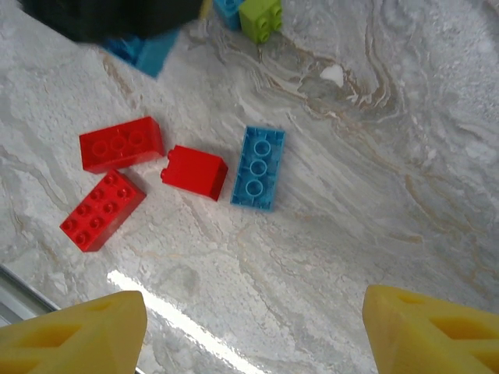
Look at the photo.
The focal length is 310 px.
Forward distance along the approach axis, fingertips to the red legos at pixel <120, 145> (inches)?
6.8 inches
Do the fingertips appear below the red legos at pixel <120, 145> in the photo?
yes
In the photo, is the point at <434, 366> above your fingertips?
no
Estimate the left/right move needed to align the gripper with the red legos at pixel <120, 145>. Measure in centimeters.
10.8 centimeters left
